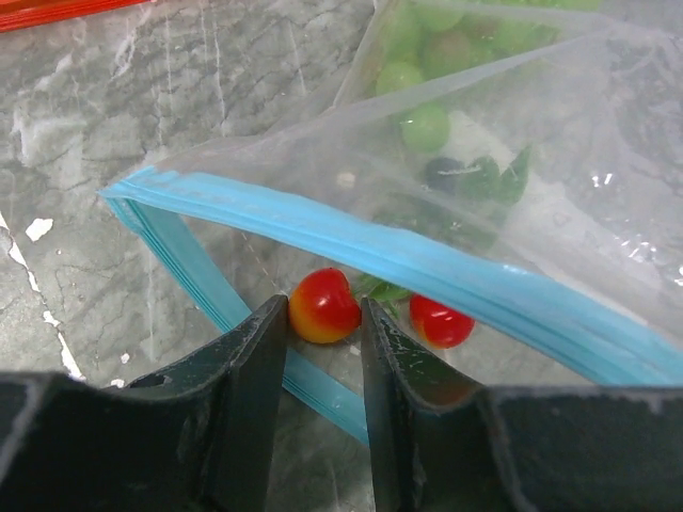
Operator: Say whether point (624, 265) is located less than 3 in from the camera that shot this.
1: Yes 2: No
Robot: 2: No
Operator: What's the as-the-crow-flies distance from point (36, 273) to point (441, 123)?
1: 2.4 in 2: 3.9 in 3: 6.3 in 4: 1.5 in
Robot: 3: 6.3 in
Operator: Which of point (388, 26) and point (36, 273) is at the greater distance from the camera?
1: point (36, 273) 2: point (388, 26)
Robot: 2: point (388, 26)
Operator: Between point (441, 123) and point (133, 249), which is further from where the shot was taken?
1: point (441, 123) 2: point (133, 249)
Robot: 1: point (441, 123)
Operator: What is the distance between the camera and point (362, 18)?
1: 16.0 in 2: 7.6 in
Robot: 2: 7.6 in
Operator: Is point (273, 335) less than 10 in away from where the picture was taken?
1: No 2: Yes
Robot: 2: Yes
